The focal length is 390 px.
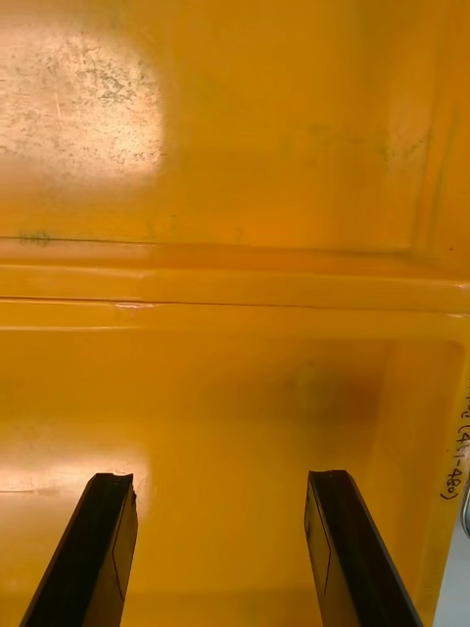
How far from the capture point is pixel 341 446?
270 mm

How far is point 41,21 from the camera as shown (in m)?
0.195

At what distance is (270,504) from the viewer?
0.278m

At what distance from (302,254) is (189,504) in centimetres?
19.2

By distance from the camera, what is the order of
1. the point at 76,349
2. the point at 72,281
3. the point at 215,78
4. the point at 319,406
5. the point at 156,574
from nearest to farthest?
the point at 72,281, the point at 215,78, the point at 76,349, the point at 319,406, the point at 156,574

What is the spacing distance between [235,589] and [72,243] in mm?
284

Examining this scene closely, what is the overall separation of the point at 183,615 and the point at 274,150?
13.68 inches

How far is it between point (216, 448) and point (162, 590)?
0.429ft

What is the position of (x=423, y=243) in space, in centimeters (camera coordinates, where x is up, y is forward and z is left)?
(3.6, 22.9, -11.8)

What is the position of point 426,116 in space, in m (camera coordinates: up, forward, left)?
(0.108, 0.219, -0.115)

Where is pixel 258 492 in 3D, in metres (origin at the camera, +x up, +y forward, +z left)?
(-0.135, 0.275, -0.024)

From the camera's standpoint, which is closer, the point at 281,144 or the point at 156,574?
the point at 281,144

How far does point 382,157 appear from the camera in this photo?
22.3 centimetres

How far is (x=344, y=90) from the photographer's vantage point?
21.3 centimetres

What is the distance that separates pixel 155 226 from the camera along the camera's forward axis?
8.85 inches

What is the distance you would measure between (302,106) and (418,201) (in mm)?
90

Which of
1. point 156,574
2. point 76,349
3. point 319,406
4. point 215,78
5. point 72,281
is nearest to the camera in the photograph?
point 72,281

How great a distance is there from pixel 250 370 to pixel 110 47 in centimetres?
20.1

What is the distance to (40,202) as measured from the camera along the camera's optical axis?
218 millimetres

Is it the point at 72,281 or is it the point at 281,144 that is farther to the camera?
the point at 281,144

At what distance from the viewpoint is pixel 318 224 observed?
231 millimetres

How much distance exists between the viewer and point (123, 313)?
17.1cm

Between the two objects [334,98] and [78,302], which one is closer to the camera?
[78,302]
